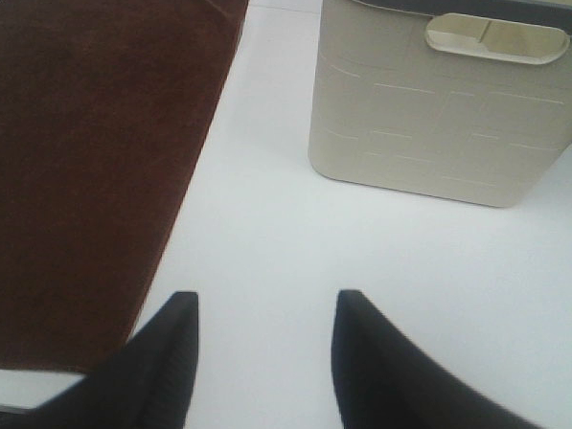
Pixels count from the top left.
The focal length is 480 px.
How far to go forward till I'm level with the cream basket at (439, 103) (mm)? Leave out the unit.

265

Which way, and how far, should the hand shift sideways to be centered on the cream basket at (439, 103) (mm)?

137 right

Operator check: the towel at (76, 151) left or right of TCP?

left

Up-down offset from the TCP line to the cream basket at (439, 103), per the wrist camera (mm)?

11 up

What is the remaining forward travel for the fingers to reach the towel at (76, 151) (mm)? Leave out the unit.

368

